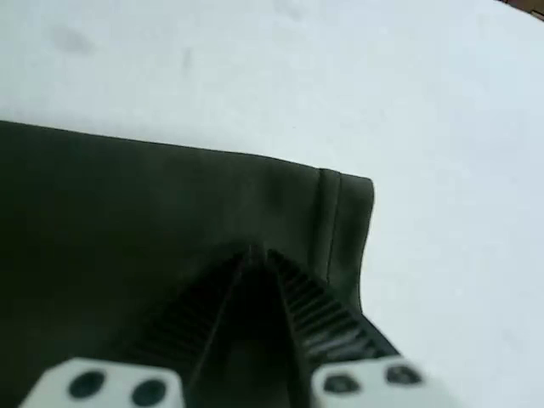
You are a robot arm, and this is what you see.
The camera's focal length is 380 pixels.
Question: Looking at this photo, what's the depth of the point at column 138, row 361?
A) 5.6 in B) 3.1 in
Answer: B) 3.1 in

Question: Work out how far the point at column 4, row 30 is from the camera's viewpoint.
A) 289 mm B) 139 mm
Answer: B) 139 mm

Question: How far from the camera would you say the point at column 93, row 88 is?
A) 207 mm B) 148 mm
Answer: B) 148 mm

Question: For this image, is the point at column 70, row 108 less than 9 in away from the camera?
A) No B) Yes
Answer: B) Yes

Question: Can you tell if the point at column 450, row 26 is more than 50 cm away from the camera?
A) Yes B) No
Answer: B) No

